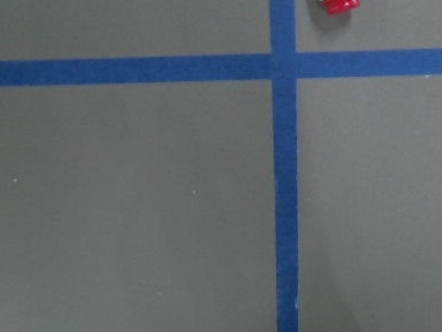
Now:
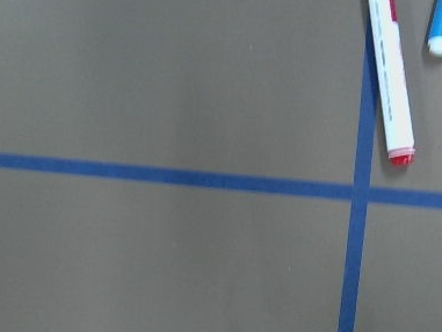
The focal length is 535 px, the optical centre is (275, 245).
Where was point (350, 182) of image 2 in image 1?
[267, 51]
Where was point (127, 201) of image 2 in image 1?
out of view
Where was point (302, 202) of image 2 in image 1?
[197, 91]
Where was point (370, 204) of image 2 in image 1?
[301, 81]
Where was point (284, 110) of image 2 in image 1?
out of view
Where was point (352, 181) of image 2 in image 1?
[268, 49]
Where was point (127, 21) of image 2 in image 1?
out of view
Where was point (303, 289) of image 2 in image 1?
[220, 220]
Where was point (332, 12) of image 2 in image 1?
out of view
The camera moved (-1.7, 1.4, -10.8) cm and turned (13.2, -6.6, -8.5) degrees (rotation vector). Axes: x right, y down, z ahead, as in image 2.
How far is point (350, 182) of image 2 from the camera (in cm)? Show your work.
Same point in image 1: (267, 51)
Lens distortion: small
Corrected for the turn = (267, 51) rotated by (-13.2, 6.6, 8.5) degrees = (346, 186)
Disparity in x = 346 − 350 = -4 px, too small to triangulate
Estimated depth ≈ 33.5 cm
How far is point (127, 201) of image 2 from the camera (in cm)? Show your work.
Same point in image 1: out of view, so can't triangulate
Estimated depth ≈ 35.8 cm
